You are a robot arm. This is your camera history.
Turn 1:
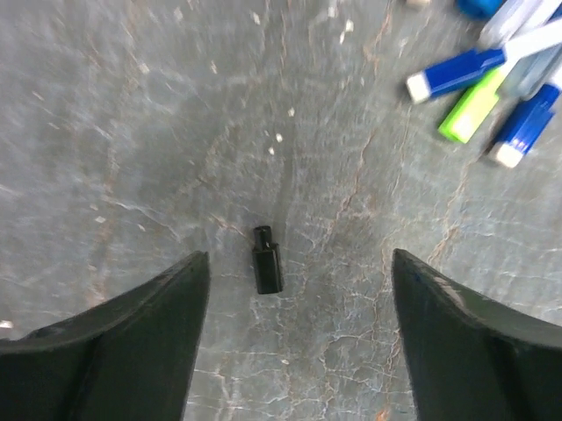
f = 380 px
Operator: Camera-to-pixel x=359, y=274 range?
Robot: Around 19.7 centimeters.
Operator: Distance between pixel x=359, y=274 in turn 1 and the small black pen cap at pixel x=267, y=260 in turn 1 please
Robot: Roughly 4.9 centimeters in a straight line.
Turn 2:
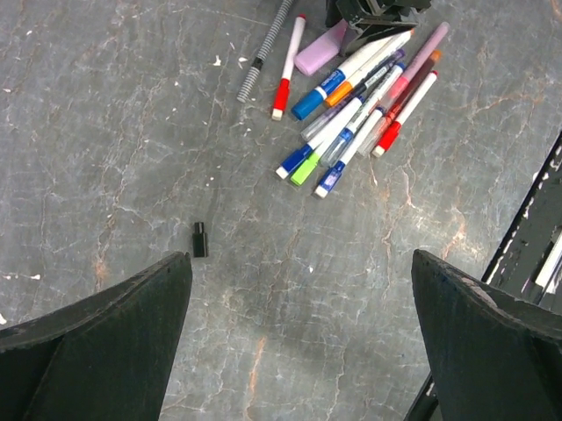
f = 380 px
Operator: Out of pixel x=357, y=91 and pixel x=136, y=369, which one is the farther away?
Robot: Pixel x=357, y=91 lies farther out.
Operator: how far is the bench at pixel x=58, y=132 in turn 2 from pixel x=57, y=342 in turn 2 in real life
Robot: Close to 36.0 centimeters.
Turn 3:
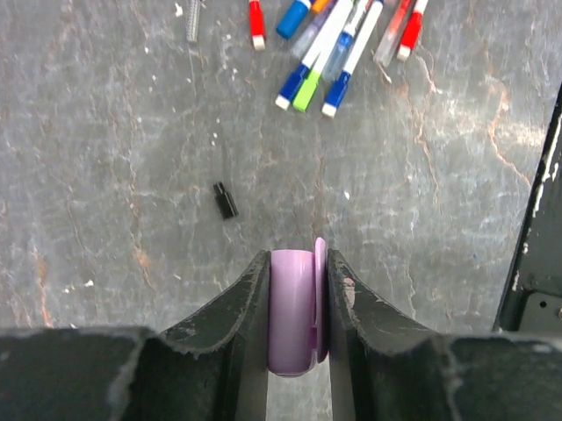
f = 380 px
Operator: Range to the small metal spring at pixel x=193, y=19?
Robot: The small metal spring at pixel x=193, y=19 sits about 34.7 centimeters away.
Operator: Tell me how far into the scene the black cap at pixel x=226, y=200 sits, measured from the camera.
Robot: Maybe 34.5 centimeters.
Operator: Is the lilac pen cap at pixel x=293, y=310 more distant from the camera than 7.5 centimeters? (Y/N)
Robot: Y
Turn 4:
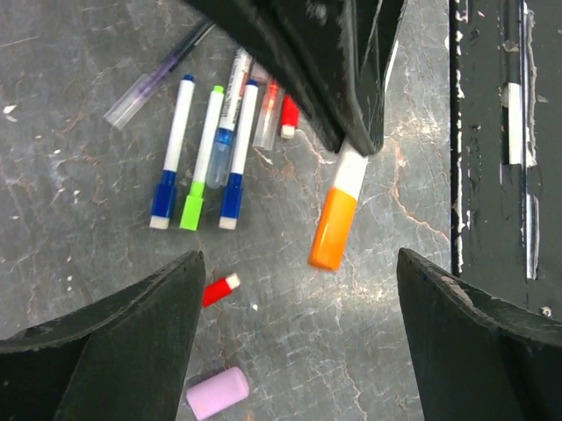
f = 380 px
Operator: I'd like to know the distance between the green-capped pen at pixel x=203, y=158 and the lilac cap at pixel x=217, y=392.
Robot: Somewhere around 16.6 centimeters.
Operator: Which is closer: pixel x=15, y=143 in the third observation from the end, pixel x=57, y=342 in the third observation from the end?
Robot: Pixel x=57, y=342 in the third observation from the end is nearer the lens.
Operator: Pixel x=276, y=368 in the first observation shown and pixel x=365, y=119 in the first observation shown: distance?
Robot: It comes to 14.2 centimeters.
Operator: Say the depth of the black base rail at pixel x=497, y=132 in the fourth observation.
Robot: I'd say 30.9 centimeters.
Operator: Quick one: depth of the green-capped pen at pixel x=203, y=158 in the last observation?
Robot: It's roughly 27.7 centimeters from the lens.
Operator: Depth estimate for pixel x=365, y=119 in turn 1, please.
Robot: The camera is 18.1 centimeters from pixel x=365, y=119 in turn 1.
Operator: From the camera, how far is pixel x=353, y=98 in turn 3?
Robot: Around 33.8 centimeters.
